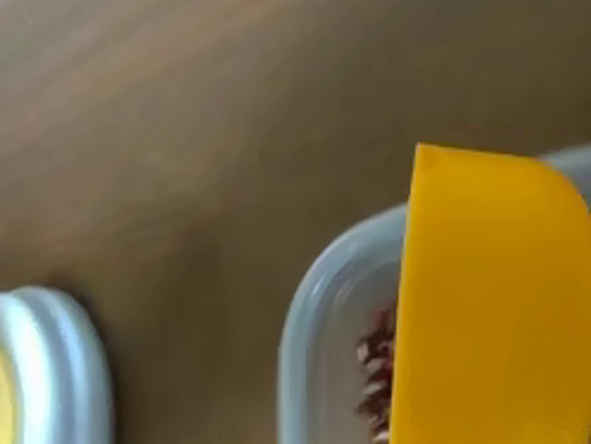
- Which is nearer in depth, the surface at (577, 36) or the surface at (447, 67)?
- The surface at (577, 36).
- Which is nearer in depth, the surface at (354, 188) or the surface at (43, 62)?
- The surface at (354, 188).
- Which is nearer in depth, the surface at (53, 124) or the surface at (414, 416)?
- The surface at (414, 416).
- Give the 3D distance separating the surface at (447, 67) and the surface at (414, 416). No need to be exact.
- 8 in.
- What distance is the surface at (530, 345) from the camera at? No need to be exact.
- 5 in.
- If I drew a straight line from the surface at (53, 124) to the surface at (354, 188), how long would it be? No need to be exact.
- 11 in.
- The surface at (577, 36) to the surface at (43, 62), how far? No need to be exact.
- 15 in.
